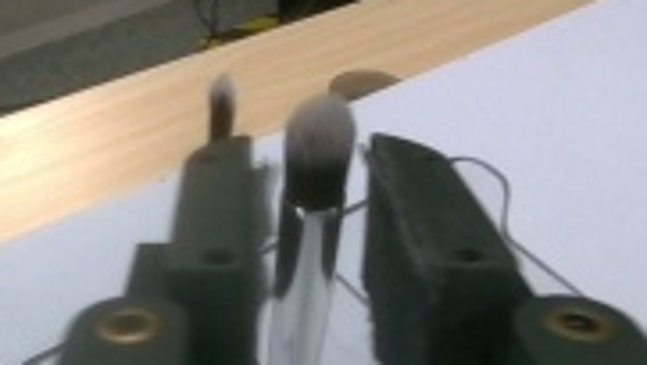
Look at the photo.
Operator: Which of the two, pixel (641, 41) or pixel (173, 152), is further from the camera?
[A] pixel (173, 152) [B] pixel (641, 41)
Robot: B
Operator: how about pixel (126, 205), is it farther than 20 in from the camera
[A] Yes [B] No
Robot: B
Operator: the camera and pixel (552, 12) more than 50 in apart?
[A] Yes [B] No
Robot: B
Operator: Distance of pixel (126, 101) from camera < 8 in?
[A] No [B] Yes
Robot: A
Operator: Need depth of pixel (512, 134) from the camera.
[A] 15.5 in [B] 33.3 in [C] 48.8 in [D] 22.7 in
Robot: A
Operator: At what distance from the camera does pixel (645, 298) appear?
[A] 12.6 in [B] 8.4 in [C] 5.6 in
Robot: A
